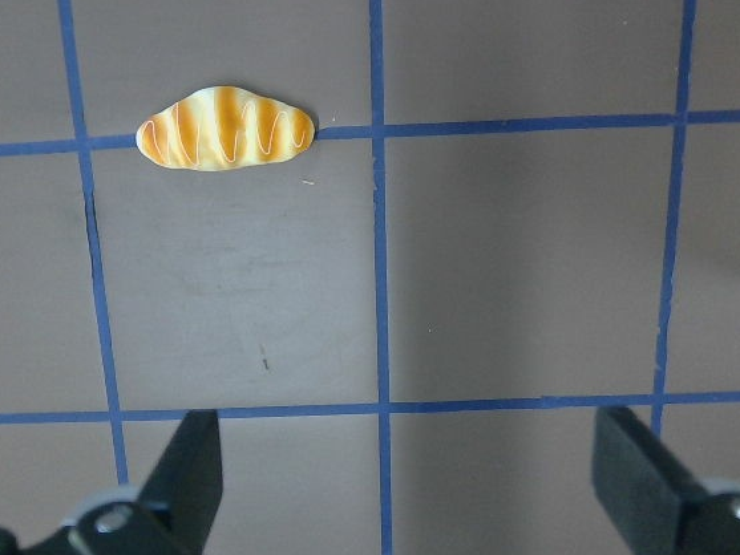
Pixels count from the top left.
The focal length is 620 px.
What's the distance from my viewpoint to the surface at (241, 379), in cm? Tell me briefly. Approximately 54.4 cm.
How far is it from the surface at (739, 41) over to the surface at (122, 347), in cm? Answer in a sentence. My estimate is 55.7 cm.
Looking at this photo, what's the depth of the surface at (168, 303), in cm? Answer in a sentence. That's 52.8 cm.
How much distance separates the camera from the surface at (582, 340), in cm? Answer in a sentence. It's 53.4 cm away.
